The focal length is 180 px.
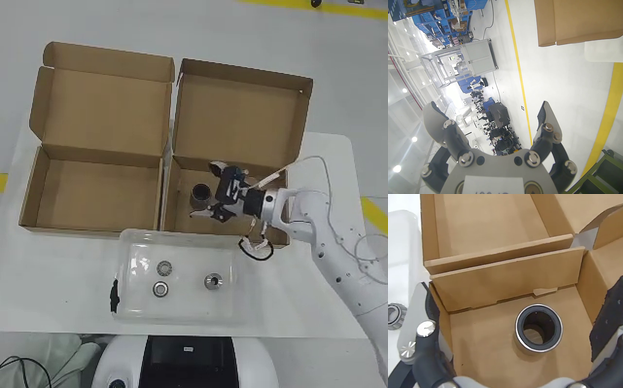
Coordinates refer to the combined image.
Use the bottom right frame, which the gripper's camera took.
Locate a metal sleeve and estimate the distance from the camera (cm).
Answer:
[538, 329], 24.3 cm

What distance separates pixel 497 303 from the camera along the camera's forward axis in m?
0.273

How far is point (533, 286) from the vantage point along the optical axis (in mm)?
257

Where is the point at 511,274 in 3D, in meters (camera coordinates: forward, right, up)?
(0.235, 0.007, 0.022)

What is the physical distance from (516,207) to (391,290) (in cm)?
26.6

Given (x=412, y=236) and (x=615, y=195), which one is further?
(x=615, y=195)

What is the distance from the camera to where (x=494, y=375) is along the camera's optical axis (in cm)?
24.1

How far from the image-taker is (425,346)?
8.4cm

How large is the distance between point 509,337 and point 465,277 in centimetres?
10.3

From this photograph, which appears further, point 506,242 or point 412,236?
point 506,242

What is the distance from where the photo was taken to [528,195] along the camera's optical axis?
35.6 centimetres

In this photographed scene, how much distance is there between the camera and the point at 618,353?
0.072m

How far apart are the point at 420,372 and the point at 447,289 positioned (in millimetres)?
167

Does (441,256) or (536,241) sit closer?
(536,241)

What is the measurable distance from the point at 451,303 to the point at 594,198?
0.263 meters

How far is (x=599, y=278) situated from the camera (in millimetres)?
215

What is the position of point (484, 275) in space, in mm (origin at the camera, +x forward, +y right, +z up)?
(229, -28, 20)

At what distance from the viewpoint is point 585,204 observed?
24.6cm
